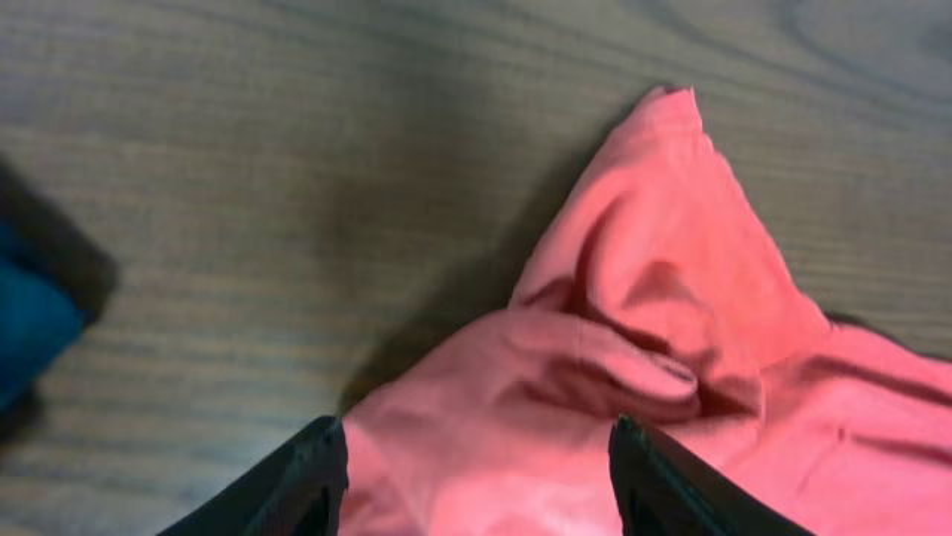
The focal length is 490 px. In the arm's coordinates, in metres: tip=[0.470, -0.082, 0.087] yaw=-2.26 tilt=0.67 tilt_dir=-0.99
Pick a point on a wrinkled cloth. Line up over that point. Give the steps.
Wrinkled cloth: pixel (659, 328)
Going straight down, the gripper lands at: (431, 408)
Offset right in the picture ≈ 0.081 m
Offset up in the picture ≈ 0.027 m
Picture right, in the arm's axes = (cos(yaw), sin(yaw)) = (cos(-2.26), sin(-2.26)) = (-0.636, -0.772)
Picture up, in the arm's axes = (-sin(yaw), cos(yaw)) = (0.772, -0.636)
Move = offset right × picture right + offset up × picture up = 0.081 × (-0.636, -0.772) + 0.027 × (0.772, -0.636) = (-0.031, -0.080) m
Goal = tip + move = (0.470, -0.082) + (-0.031, -0.080) = (0.439, -0.162) m
Length of the move = √((-0.031)² + (-0.080)²) = 0.086 m
Lined up to begin with (within 0.02 m)? 0.086 ≥ 0.02, so no
